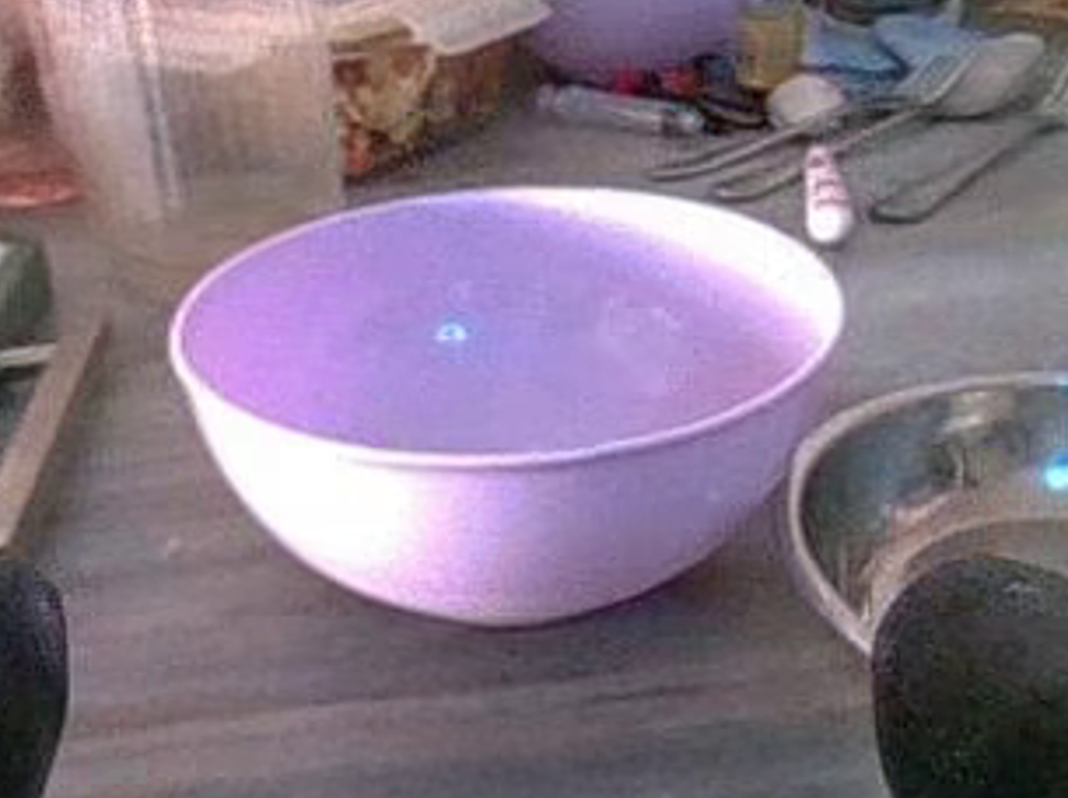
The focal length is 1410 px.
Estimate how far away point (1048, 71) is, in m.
0.602
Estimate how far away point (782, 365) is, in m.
0.293
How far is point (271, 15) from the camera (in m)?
0.438
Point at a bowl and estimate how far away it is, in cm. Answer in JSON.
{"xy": [498, 404], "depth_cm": 34.2}
